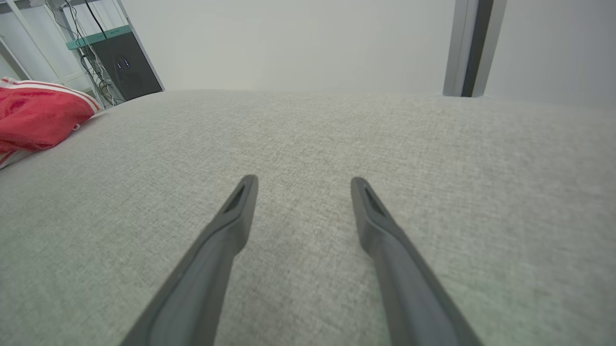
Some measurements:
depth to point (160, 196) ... 14.8 centimeters.
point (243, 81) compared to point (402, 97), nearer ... Point (402, 97).
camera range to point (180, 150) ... 19.6 centimeters.
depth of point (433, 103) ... 19.2 centimeters.
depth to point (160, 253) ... 11.2 centimeters.
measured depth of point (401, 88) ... 51.0 centimeters.
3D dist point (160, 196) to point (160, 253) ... 4.8 centimeters.
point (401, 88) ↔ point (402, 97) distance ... 34.2 centimeters.
